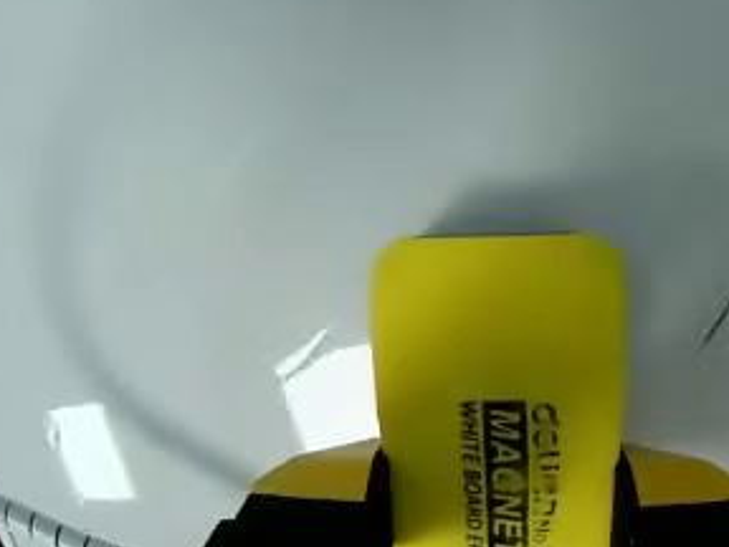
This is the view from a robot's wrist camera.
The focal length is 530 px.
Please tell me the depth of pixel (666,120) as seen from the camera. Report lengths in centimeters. Around 10.9cm.
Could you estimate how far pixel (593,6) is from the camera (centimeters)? Around 11.2cm.
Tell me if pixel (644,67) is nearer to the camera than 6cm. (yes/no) No.
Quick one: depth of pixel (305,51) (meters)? Around 0.138m.
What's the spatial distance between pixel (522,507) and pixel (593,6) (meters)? Around 0.117m.
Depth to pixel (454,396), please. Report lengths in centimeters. Around 9.5cm.
